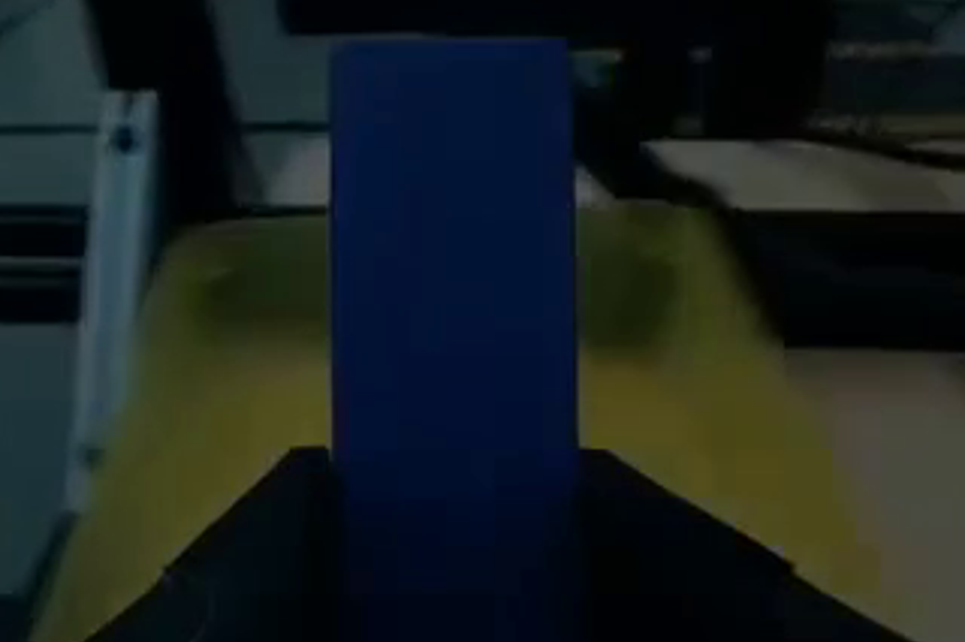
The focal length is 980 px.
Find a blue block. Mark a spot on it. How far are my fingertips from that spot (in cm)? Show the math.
Where the fingertips would meet: at (454, 487), depth ≈ 10.9 cm
Blue block: at (453, 221), depth ≈ 9.2 cm
Ahead = object depth - fingertip depth = 9.2 - 10.9 = -1.7 cm
Right of the fingertips ≈ -0.2 cm
Down from the fingertips ≈ -2.8 cm
Distance = √(ahead² + right² + down²) = √((-1.7)² + (-0.2)² + (-2.8)²) = 3.3 cm
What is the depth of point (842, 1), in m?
0.615
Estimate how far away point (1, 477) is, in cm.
152.7
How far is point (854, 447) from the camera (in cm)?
33.2
